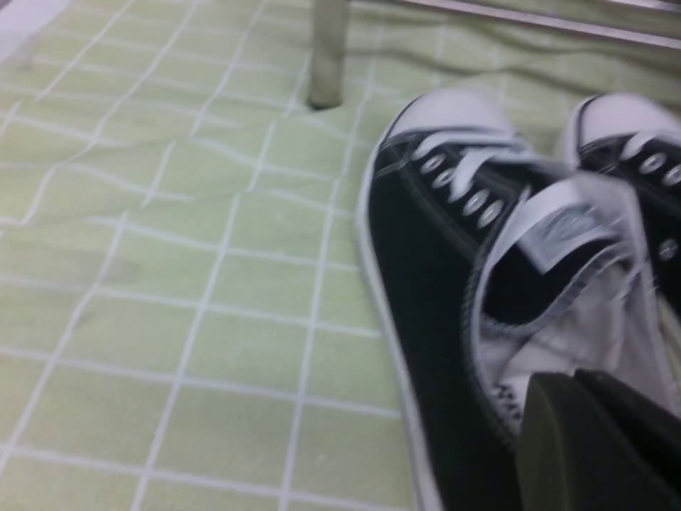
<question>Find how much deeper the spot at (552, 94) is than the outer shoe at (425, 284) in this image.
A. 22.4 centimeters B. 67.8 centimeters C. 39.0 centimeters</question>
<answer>A</answer>
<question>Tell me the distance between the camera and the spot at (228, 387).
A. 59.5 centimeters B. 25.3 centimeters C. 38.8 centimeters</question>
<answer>B</answer>
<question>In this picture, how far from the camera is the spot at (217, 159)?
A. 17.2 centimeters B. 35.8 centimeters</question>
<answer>B</answer>
